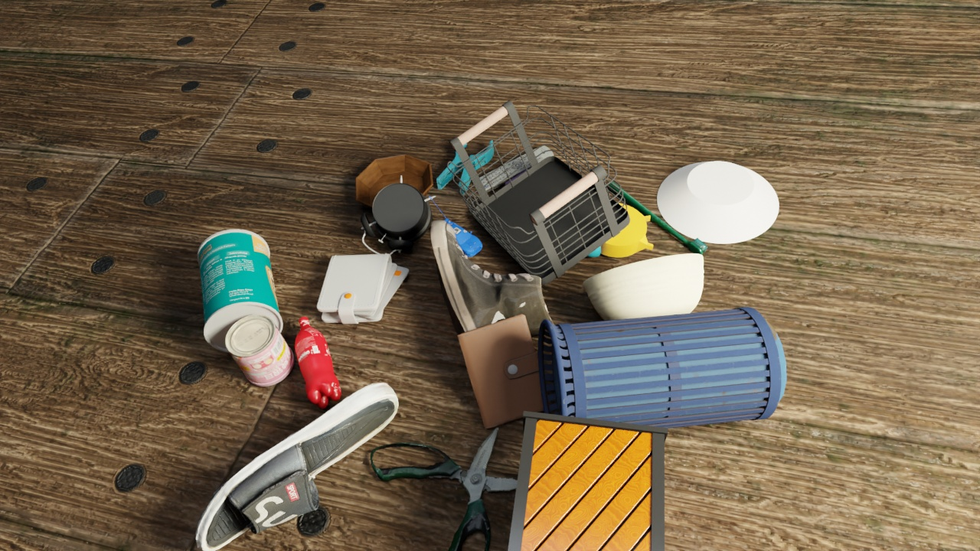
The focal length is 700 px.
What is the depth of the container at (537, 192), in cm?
97.7
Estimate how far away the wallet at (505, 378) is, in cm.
84.9
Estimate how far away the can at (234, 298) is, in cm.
97.5
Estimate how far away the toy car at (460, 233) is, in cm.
103.5
